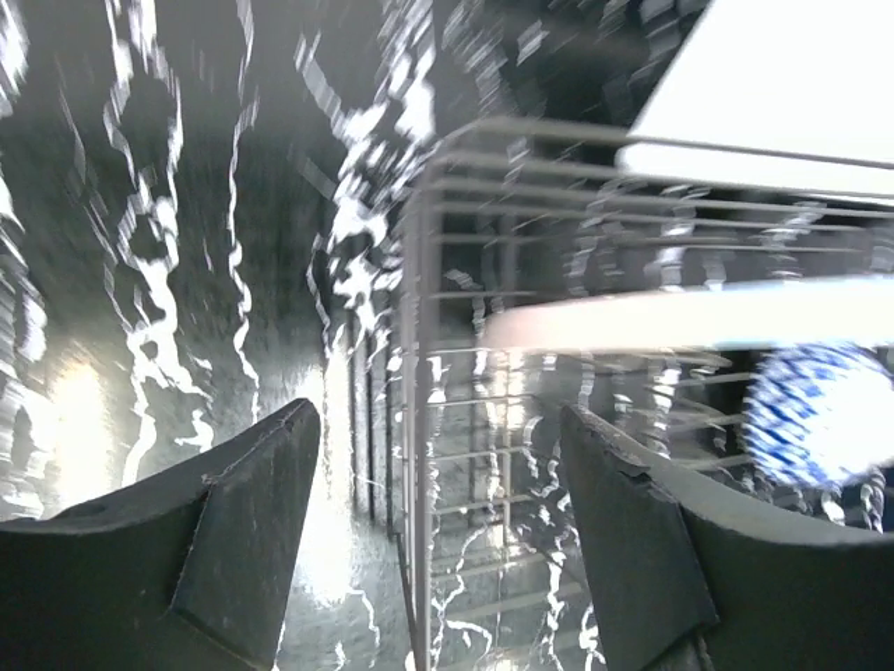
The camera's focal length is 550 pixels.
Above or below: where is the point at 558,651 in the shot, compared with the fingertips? below
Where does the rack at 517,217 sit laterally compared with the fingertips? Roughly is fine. 4 cm right
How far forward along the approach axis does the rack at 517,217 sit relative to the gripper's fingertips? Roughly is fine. 19 cm
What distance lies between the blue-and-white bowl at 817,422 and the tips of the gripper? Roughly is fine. 33 cm
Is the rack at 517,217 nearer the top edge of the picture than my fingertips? yes
